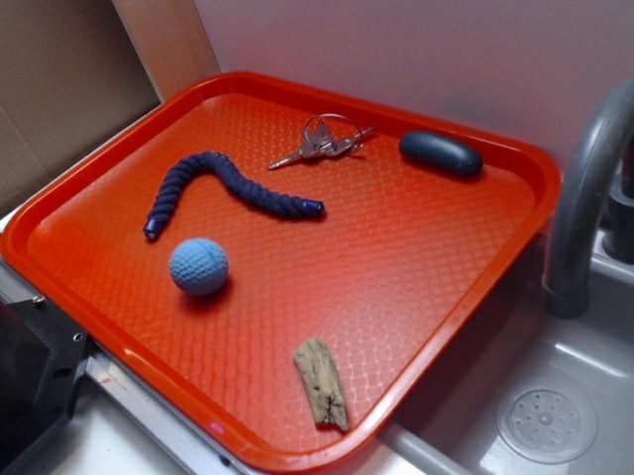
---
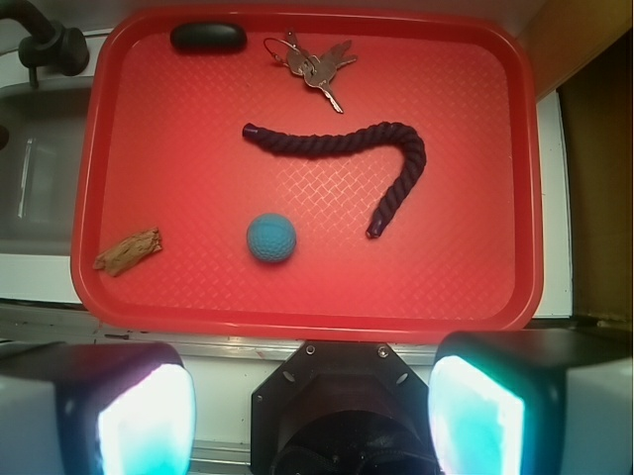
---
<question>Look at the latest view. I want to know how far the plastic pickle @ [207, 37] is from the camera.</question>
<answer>About 308 mm.</answer>
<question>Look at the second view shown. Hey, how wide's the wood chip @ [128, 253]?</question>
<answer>About 25 mm.</answer>
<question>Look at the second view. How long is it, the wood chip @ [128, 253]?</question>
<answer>About 68 mm.</answer>
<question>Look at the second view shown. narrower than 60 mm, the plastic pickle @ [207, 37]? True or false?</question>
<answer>True.</answer>
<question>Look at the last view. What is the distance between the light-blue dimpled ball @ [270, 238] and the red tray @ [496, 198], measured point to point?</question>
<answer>About 215 mm.</answer>
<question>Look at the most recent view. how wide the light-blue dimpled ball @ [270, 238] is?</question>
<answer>About 43 mm.</answer>
